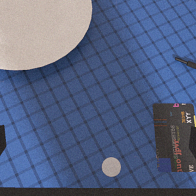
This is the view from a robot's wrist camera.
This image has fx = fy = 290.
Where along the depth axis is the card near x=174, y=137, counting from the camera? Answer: 352 mm
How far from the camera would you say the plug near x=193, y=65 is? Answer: 382 mm
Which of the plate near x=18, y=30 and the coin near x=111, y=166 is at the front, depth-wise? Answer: the coin
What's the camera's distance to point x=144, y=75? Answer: 380 mm
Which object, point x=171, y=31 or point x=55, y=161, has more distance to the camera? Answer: point x=171, y=31
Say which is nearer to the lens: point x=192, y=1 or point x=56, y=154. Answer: point x=56, y=154
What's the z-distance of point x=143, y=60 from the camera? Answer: 389 mm
